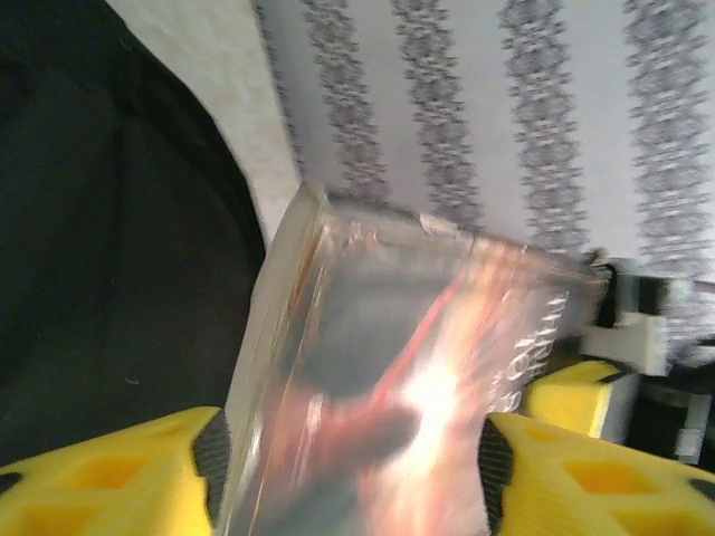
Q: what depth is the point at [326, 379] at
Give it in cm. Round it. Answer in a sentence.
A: The point at [326, 379] sits 12 centimeters from the camera.
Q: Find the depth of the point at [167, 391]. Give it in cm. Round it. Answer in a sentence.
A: The point at [167, 391] sits 27 centimeters from the camera.
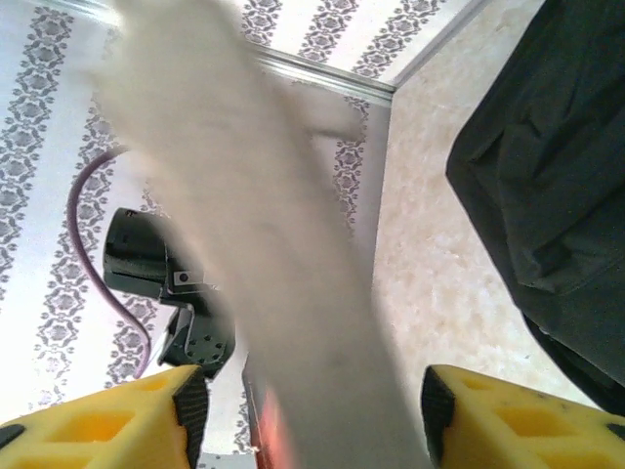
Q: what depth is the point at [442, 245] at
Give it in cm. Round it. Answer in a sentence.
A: The point at [442, 245] sits 62 centimeters from the camera.
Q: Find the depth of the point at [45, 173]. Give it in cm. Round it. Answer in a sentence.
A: The point at [45, 173] sits 75 centimeters from the camera.
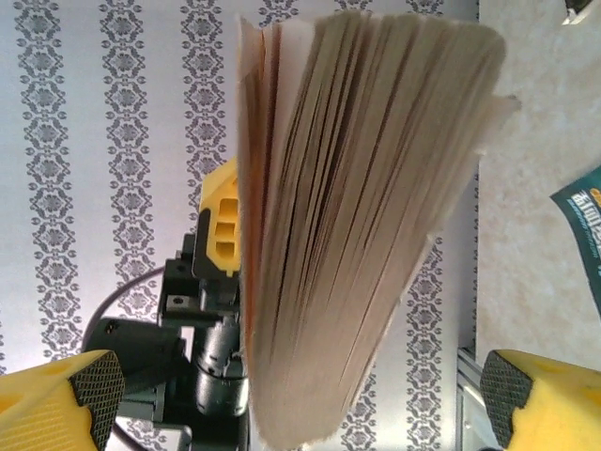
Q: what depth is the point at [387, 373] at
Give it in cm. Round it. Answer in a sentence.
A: The point at [387, 373] sits 72 centimeters from the camera.
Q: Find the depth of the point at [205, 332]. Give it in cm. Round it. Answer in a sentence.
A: The point at [205, 332] sits 24 centimeters from the camera.
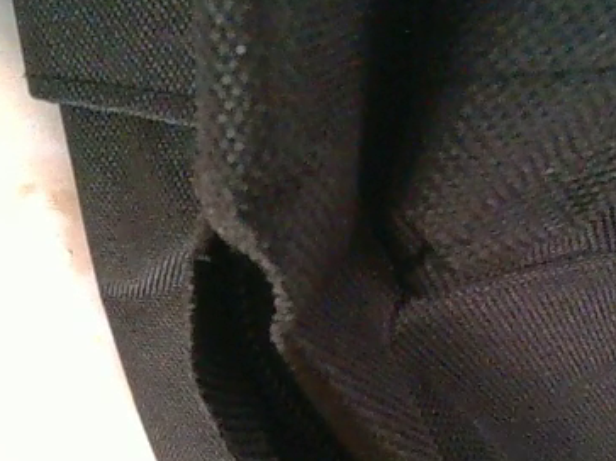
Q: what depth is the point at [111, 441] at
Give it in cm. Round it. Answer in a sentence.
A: The point at [111, 441] sits 19 centimeters from the camera.
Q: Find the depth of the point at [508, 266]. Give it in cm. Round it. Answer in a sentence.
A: The point at [508, 266] sits 11 centimeters from the camera.
